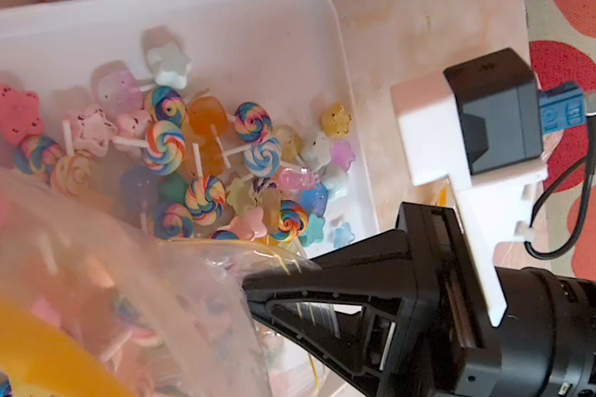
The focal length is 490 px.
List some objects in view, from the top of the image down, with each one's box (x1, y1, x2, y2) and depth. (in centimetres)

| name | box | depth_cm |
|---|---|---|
| colorful swirl lollipop charm | [146, 86, 187, 132] | 26.5 |
| colorful swirl lollipop charm | [233, 101, 273, 143] | 29.5 |
| colorful swirl lollipop charm | [143, 120, 185, 176] | 25.6 |
| colorful swirl lollipop charm | [14, 135, 61, 176] | 22.5 |
| colorful swirl lollipop charm | [243, 138, 281, 178] | 30.2 |
| colorful swirl lollipop charm | [50, 152, 93, 197] | 23.2 |
| colorful swirl lollipop charm | [184, 176, 227, 227] | 27.2 |
| colorful swirl lollipop charm | [268, 199, 307, 243] | 31.6 |
| colorful swirl lollipop charm | [154, 203, 195, 240] | 26.1 |

